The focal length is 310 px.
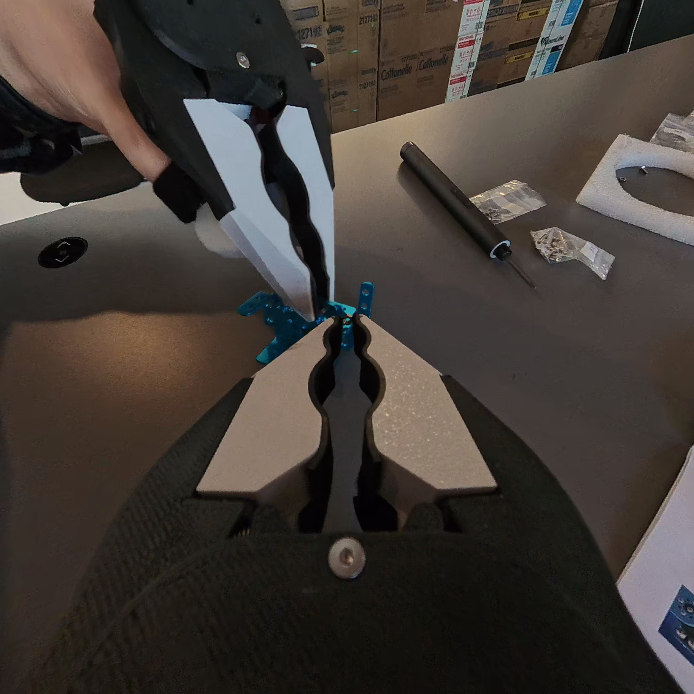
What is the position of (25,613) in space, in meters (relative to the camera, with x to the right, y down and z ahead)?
(-0.132, 0.109, 0.129)

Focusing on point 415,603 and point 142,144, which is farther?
point 142,144

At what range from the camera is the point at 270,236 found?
137 mm

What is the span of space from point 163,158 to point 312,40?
8.414ft

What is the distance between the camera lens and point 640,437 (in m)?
0.157

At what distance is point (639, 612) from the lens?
121 millimetres

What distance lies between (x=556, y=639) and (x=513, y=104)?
1.614 ft

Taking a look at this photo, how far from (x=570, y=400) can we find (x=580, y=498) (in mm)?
50

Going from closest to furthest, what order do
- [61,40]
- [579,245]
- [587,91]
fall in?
[61,40], [579,245], [587,91]

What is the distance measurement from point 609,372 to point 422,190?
0.672 feet

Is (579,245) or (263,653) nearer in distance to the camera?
(263,653)

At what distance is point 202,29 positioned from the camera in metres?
0.117

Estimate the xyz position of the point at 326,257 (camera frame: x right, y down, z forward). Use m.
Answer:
(-0.010, -0.048, 0.162)

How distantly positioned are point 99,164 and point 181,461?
5.608 feet

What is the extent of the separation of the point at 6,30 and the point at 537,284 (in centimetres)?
31.0

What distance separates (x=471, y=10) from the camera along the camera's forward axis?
2217 mm

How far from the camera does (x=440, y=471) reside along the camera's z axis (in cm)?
6.8

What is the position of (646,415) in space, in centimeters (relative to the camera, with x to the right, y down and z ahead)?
(16.1, 3.6, 16.3)

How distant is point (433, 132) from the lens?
33.0 cm

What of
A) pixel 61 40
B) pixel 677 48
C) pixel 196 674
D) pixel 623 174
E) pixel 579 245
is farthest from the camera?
pixel 677 48

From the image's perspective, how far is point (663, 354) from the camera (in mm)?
182

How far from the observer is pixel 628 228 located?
241mm
